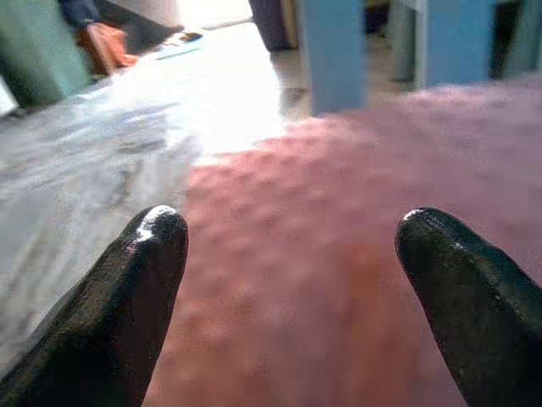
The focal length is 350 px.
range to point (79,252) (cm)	80.4
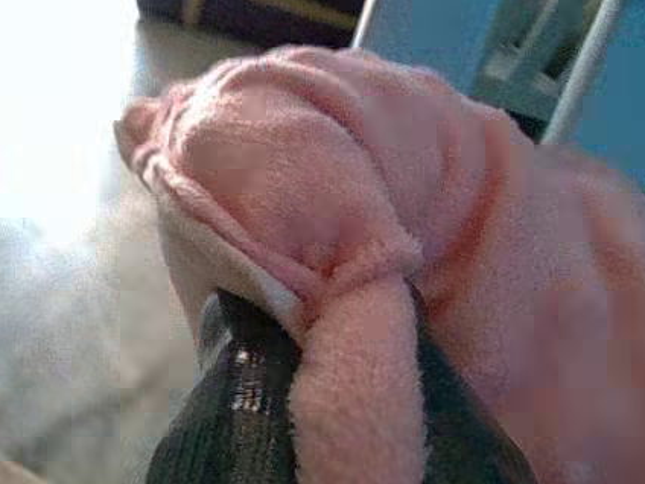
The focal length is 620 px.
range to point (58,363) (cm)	58.8
